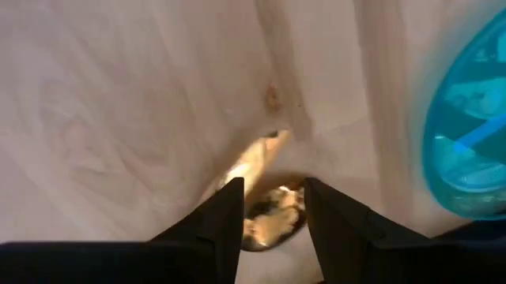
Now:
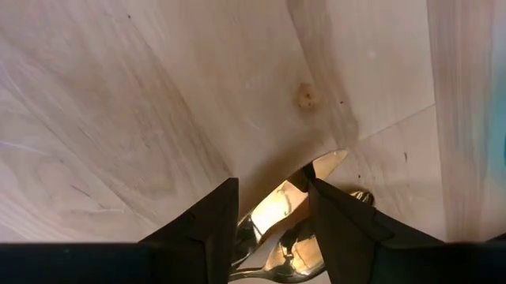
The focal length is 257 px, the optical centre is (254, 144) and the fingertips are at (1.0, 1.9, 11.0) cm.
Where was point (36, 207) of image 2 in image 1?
[55, 158]
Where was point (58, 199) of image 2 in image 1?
[73, 154]
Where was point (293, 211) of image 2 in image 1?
[254, 187]
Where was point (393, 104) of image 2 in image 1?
[337, 112]
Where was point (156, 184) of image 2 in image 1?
[153, 154]
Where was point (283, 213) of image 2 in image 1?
[248, 189]
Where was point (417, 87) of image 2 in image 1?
[354, 101]
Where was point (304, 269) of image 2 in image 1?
[263, 240]
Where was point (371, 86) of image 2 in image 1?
[320, 96]
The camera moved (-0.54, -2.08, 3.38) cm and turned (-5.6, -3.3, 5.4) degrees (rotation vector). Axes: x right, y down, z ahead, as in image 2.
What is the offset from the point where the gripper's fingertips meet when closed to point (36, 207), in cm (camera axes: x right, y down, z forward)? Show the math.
In image 1: (55, 158)
Lens distortion: small
With the camera's turn undone = (55, 158) rotated by (5.6, 3.3, -5.4) degrees = (79, 150)
Shift in y = 150 - 207 = -57 px
Pixels from centre = 150 - 144 = 6 px
Depth = (focal length * move down - pixels from centre * move ahead) / shift = (257 * (-2.08) - 6 * 3.38) / (-57) = (-534.56 - 20.28) / (-57) = -554.84 / (-57) = 9.7 cm
Right of the camera = (x - centre x) * depth / focal length = (36 - 254) * 9.7 / 257 = -8.2 cm
Down from the camera = (y - centre y) * depth / focal length = (207 - 144) * 9.7 / 257 = 2.4 cm
Offset = (right, down, depth) - fingertips = (-8.2, 2.4, 9.7) - (1.0, 1.9, 11.0) = (-9.2, 0.5, -1.3) cm
Would closing now pinch that exact spot? no
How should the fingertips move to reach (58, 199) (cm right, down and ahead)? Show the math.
In image 1: (73, 154)
Lens distortion: small
With the camera's turn undone = (73, 154) rotated by (5.6, 3.3, -5.4) degrees = (95, 145)
Shift in y = 145 - 199 = -54 px
Pixels from centre = 145 - 144 = 1 px
Depth = (focal length * move down - pixels from centre * move ahead) / shift = (257 * (-2.08) - 1 * 3.38) / (-54) = (-534.56 - 3.38) / (-54) = -537.94 / (-54) = 10.0 cm
Right of the camera = (x - centre x) * depth / focal length = (58 - 254) * 10.0 / 257 = -7.6 cm
Down from the camera = (y - centre y) * depth / focal length = (199 - 144) * 10.0 / 257 = 2.1 cm
Offset = (right, down, depth) - fingertips = (-7.6, 2.1, 10.0) - (1.0, 1.9, 11.0) = (-8.6, 0.2, -1.0) cm
Would closing now pinch that exact spot? no
